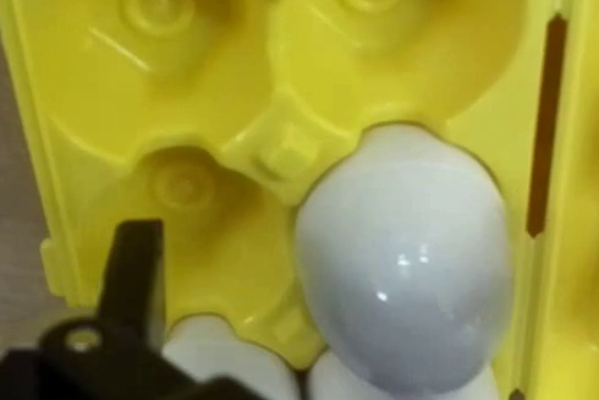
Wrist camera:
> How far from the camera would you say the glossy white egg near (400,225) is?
About 173 millimetres.
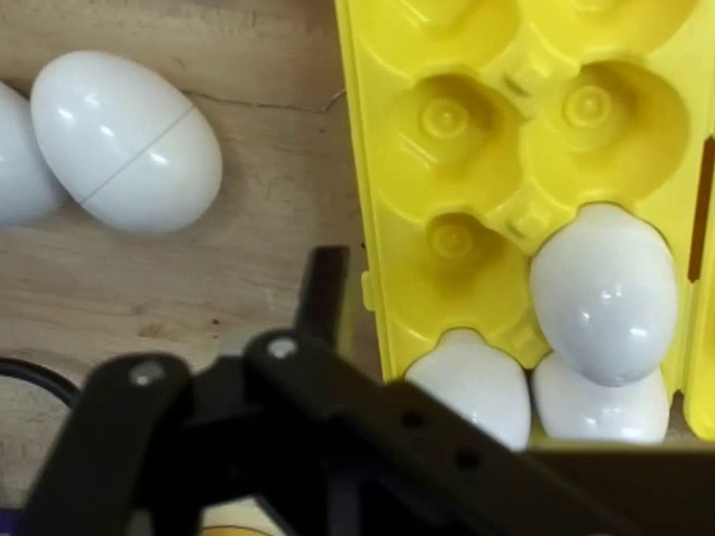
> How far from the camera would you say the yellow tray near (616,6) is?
About 226 millimetres.
